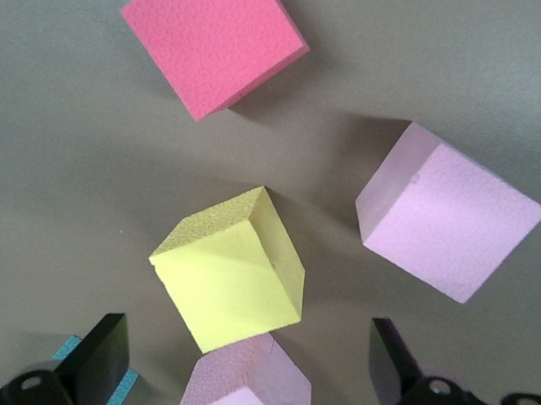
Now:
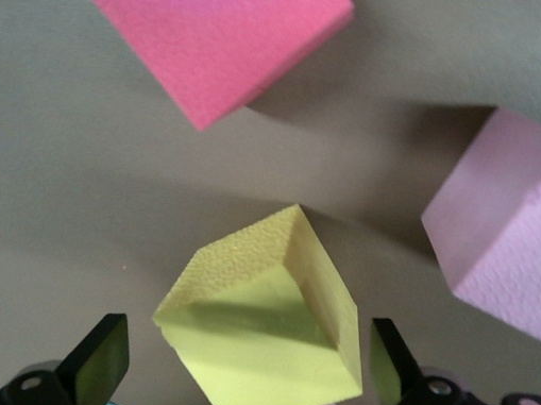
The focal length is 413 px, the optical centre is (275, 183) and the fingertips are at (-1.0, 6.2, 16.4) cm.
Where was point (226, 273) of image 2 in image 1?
[206, 229]
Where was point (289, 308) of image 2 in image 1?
[251, 253]
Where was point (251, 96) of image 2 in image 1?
[234, 100]
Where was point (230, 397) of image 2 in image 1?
[203, 322]
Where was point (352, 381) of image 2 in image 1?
[294, 311]
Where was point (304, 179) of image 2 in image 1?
[269, 166]
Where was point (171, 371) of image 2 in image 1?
[155, 323]
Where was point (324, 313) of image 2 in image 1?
[276, 261]
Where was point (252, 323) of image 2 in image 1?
[223, 264]
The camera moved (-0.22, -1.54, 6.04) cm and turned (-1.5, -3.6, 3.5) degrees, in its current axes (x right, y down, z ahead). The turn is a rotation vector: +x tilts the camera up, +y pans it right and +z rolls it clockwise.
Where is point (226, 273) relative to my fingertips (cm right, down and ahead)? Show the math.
Match in image 1: (206, 229)
Lens distortion: small
Without the rotation = (206, 229) rotated by (1.5, 3.6, -3.5) degrees = (235, 221)
Disparity in y = 221 - 273 = -52 px
Pixels from centre = 221 - 183 = 38 px
Depth = (focal length * move down - pixels from centre * move ahead) / disparity = (413 * (-1.54) - 38 * 6.04) / (-52) = (-636.02 - 229.52) / (-52) = -865.54 / (-52) = 16.6 cm
Right of the camera = (x - centre x) * depth / focal length = (226 - 275) * 16.6 / 413 = -2.0 cm
Down from the camera = (y - centre y) * depth / focal length = (273 - 183) * 16.6 / 413 = 3.6 cm
From the fingertips = (right, down, depth) - fingertips = (-2.0, 3.6, 16.6) - (-1.0, 6.2, 16.4) = (-1.0, -2.6, 0.2) cm
Would the fingertips close on that exact spot? no
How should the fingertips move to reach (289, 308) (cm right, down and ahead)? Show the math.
Match in image 1: (251, 253)
Lens distortion: small
Without the rotation = (251, 253) rotated by (1.5, 3.6, -3.5) degrees = (281, 242)
Disparity in y = 242 - 308 = -66 px
Pixels from centre = 242 - 183 = 59 px
Depth = (focal length * move down - pixels from centre * move ahead) / disparity = (413 * (-1.54) - 59 * 6.04) / (-66) = (-636.02 - 356.36) / (-66) = -992.38 / (-66) = 15.0 cm
Right of the camera = (x - centre x) * depth / focal length = (289 - 275) * 15.0 / 413 = 0.5 cm
Down from the camera = (y - centre y) * depth / focal length = (308 - 183) * 15.0 / 413 = 4.5 cm
From the fingertips = (right, down, depth) - fingertips = (0.5, 4.5, 15.0) - (-1.0, 6.2, 16.4) = (1.5, -1.7, -1.4) cm
Would the fingertips close on that exact spot? maybe
